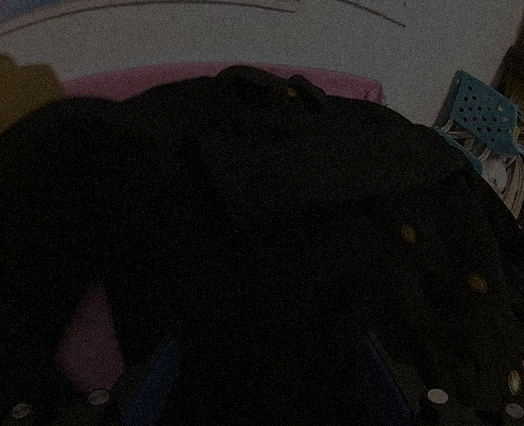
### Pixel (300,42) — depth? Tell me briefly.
Maybe 434 mm.

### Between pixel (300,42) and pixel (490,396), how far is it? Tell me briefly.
About 520 mm.

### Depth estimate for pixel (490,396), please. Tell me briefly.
The depth is 123 mm.

